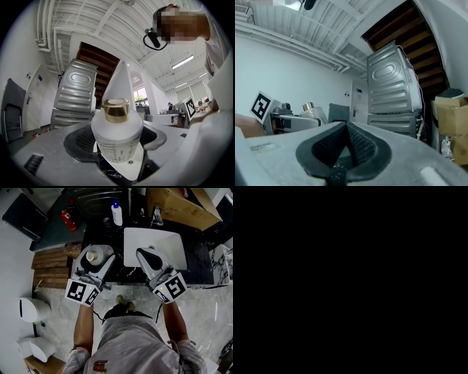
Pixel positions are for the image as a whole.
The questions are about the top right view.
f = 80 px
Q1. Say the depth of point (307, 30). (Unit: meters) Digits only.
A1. 1.392

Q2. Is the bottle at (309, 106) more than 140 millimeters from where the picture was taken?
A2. yes

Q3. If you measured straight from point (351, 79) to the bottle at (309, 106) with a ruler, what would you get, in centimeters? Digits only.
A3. 273.2

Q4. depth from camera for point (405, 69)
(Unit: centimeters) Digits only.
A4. 67.7

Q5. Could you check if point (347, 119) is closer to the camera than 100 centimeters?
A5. no

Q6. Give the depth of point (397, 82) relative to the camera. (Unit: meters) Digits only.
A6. 0.712

